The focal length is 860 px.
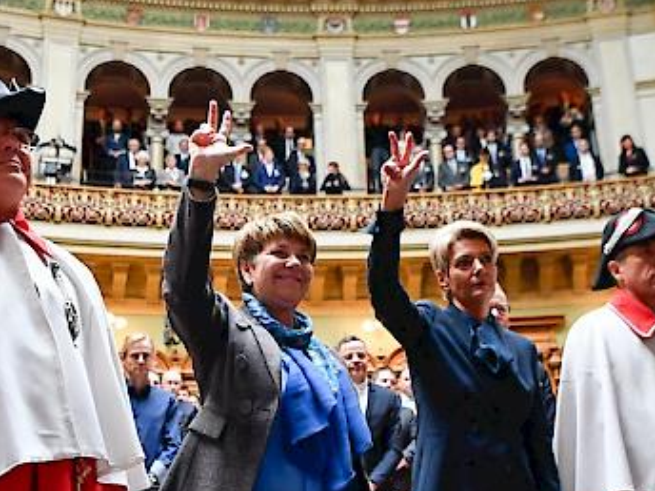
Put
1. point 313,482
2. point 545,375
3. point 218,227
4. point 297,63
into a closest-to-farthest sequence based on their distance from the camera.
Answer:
point 313,482, point 545,375, point 218,227, point 297,63

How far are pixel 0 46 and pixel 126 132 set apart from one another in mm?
2714

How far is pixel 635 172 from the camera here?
13579 mm

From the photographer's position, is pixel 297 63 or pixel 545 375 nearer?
pixel 545 375

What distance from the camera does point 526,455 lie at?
2536 millimetres

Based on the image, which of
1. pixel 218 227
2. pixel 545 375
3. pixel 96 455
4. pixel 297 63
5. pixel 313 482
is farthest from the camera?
pixel 297 63

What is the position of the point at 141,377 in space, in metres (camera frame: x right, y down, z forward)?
(-1.10, 0.79, 5.04)

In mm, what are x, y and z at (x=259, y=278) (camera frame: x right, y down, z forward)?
(-189, 93, 2377)

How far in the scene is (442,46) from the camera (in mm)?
15458

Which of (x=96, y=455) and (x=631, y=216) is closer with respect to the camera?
(x=96, y=455)

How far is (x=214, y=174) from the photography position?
2.07 meters

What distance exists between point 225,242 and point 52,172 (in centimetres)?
294

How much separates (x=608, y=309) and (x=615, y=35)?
43.3 ft

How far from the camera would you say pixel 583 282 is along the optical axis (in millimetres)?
13640

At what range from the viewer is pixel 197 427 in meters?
2.16

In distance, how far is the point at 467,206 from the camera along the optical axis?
13.6m

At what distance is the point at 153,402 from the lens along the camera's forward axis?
5088mm

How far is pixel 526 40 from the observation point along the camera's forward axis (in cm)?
1535

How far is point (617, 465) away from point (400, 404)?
2.82 metres

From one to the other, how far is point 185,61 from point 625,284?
1295 cm

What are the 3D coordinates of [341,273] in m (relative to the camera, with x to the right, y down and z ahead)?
(0.21, 0.43, 13.47)

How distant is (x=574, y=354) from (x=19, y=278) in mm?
1828

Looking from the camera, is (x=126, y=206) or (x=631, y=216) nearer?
(x=631, y=216)
